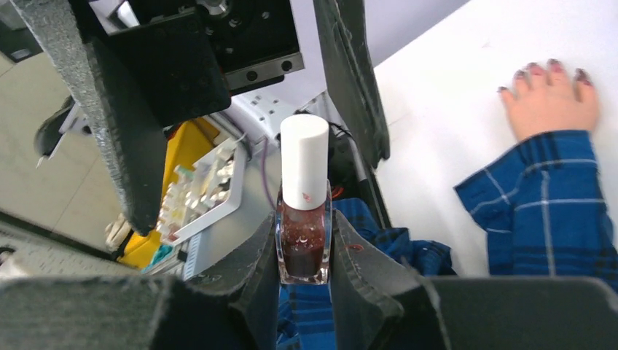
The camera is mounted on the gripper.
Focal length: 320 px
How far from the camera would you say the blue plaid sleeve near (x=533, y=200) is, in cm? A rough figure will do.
The blue plaid sleeve near (x=533, y=200) sits about 30 cm away.
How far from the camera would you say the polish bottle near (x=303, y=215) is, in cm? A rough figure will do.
The polish bottle near (x=303, y=215) sits about 11 cm away.
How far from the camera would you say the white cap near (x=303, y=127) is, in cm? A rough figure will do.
The white cap near (x=303, y=127) sits about 10 cm away.
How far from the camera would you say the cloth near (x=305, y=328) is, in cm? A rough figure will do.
The cloth near (x=305, y=328) sits about 28 cm away.
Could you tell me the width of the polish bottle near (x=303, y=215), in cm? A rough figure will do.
My estimate is 2 cm.
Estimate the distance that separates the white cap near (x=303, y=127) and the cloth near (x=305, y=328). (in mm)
About 240 mm, straight-line.
